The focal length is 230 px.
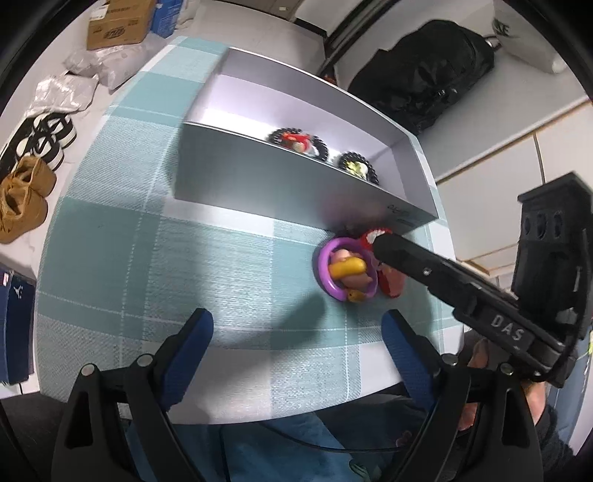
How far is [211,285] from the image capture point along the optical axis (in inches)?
4.78

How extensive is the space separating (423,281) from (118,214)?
18.3cm

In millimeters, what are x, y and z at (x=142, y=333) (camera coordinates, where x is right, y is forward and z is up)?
(-80, 94, -42)

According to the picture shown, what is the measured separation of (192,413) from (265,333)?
66 mm

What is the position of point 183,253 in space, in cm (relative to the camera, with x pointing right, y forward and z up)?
(-6.4, 11.8, 0.0)

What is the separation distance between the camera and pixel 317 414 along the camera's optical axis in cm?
30.1

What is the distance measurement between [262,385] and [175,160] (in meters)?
0.153

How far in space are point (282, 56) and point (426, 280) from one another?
59.15 inches

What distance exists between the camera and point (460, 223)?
2.091 ft

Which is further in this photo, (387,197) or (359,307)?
(359,307)

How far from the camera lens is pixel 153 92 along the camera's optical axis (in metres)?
0.130

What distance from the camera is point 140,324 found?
0.095 m

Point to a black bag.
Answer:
[426,74]

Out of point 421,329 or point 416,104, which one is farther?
point 416,104

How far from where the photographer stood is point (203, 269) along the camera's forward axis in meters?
0.122

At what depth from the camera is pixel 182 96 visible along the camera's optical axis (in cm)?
14.5

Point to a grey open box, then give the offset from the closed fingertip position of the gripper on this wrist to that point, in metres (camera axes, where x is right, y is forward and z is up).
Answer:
(282, 185), offset (-0.007, -0.012, 0.071)

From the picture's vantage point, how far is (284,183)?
0.383 feet

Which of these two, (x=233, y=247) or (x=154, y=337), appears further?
(x=233, y=247)
